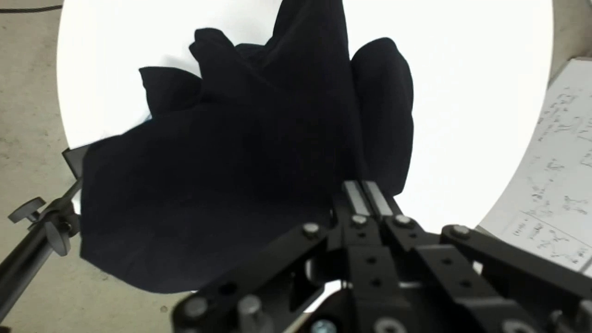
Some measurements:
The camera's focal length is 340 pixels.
Question: camera to the surface at (44, 104) distance pls
(A) 228.2 centimetres (B) 157.5 centimetres (C) 108.6 centimetres (D) 330.8 centimetres
Answer: C

Question: Is it the surface at (218, 294) or the surface at (31, 86) that's farther from the camera?
(A) the surface at (31, 86) (B) the surface at (218, 294)
Answer: A

Question: Does the surface at (104, 71) appear closer to the camera than the surface at (64, 209) in this picture?
(A) Yes (B) No
Answer: B

Question: Looking at this photo, what's the depth of the surface at (573, 221)?
(A) 583.8 centimetres (B) 126.4 centimetres (C) 271.6 centimetres
Answer: B

Question: Estimate how far from the lens the surface at (141, 301) is.
(A) 64.5 centimetres (B) 141.3 centimetres
Answer: B

Question: Give me the direct distance from the surface at (573, 221) to the surface at (44, 104).
(A) 63.0 centimetres (B) 326.7 centimetres (C) 188.8 centimetres (D) 109.1 centimetres
Answer: C

